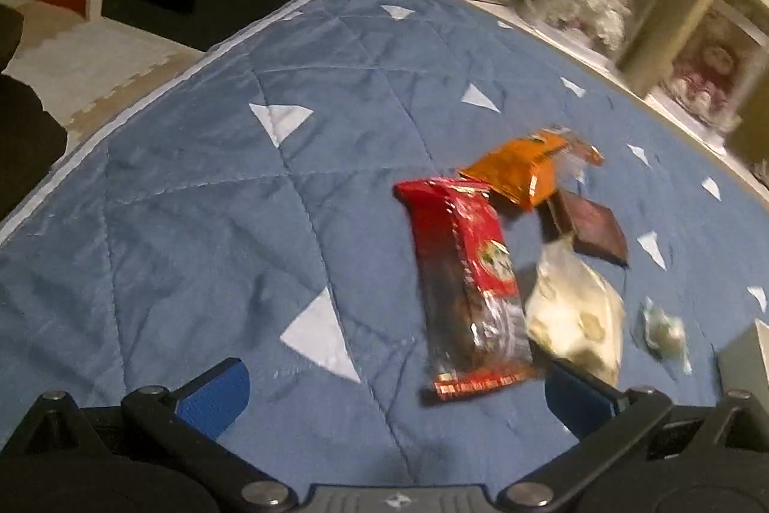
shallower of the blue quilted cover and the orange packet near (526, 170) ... The blue quilted cover.
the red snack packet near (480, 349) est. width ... 1.9 inches.
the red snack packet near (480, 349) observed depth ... 7.8 inches.
